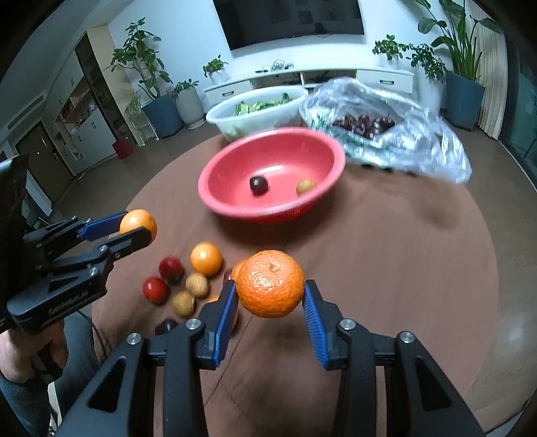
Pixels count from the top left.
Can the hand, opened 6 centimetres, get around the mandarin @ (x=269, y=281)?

Yes.

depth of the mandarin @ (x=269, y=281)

10.4 centimetres.

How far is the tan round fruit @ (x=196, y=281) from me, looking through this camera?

20.8 centimetres.

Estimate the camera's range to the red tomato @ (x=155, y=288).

20.7 centimetres.

